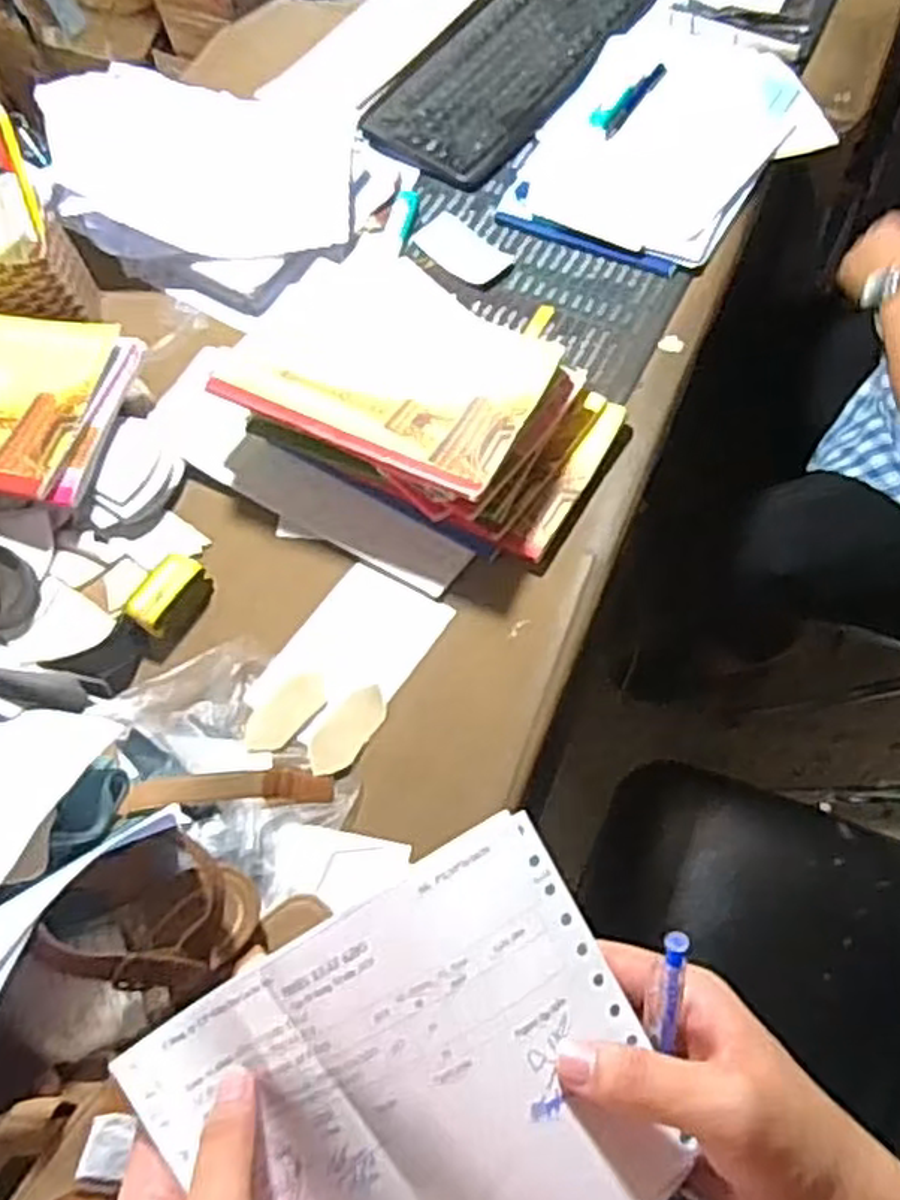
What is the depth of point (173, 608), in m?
0.750
